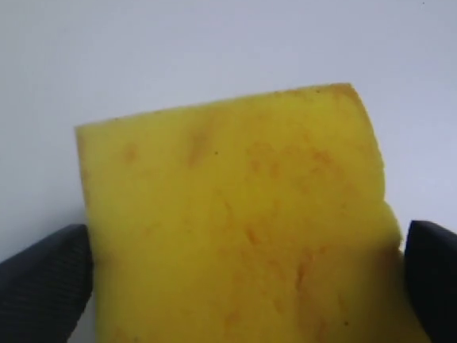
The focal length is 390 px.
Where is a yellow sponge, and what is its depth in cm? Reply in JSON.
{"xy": [240, 228], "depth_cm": 12.0}
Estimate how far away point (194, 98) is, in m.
0.214
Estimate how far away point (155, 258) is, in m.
0.115
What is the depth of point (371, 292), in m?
0.115
